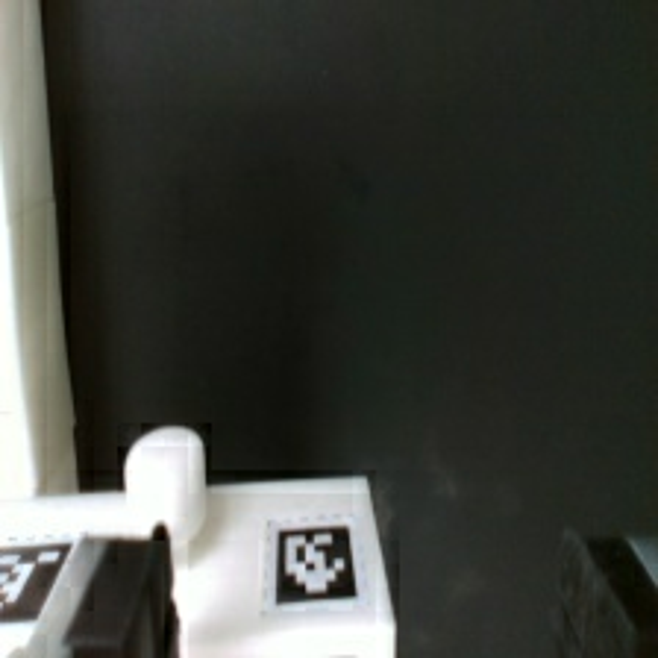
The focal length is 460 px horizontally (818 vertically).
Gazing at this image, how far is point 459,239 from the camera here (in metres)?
0.187

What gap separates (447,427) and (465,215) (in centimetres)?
5.2

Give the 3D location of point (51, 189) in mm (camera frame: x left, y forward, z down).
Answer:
(102, 169, -27)

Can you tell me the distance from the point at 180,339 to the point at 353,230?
0.239ft

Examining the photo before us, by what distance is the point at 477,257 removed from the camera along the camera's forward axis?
0.189 metres

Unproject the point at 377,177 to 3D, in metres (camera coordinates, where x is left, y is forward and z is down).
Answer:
(-0.017, 0.180, -0.032)

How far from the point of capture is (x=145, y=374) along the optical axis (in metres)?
0.185

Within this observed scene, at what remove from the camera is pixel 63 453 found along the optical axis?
17.7 centimetres

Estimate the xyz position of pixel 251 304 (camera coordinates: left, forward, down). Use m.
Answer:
(0.033, 0.184, -0.004)

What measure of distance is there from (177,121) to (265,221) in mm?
38

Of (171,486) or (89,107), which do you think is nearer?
(171,486)

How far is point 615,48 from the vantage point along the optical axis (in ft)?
0.590

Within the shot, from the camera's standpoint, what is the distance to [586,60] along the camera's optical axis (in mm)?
180

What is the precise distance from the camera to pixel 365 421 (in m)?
0.197

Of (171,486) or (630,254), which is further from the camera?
(630,254)

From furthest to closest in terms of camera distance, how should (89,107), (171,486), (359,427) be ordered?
(359,427), (89,107), (171,486)

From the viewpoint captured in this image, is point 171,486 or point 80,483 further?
point 80,483

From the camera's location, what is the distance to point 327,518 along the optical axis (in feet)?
0.433

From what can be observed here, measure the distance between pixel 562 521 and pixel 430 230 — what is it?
0.102 m

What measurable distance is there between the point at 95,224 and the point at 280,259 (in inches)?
2.71

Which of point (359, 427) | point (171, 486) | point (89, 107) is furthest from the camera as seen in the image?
point (359, 427)

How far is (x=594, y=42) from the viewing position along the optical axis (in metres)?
0.179
